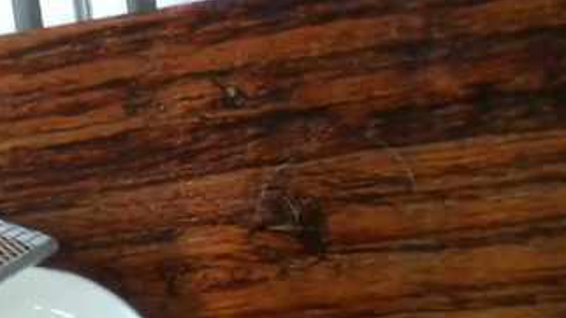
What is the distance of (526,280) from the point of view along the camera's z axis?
0.861ft

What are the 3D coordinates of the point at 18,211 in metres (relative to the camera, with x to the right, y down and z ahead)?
(-0.093, 0.018, 0.272)

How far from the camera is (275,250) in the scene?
26.7 centimetres

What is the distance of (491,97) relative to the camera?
26.0 centimetres

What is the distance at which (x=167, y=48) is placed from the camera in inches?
10.44

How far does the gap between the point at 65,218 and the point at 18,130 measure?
3.5 cm

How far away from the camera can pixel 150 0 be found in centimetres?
26.6

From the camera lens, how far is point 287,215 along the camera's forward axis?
0.873 ft

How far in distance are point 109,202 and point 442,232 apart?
11.1cm

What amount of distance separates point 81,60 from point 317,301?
11.4 cm

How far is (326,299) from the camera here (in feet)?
0.88

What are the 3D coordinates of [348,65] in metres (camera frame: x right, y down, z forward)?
(0.021, -0.030, 0.262)

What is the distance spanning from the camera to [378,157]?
263mm

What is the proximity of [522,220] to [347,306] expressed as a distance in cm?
6.2

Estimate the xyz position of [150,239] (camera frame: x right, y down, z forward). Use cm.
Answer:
(-4.6, 2.8, 27.0)

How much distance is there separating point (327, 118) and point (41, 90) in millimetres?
98

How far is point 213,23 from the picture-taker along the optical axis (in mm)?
264

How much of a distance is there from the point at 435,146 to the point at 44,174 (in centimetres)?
13.2
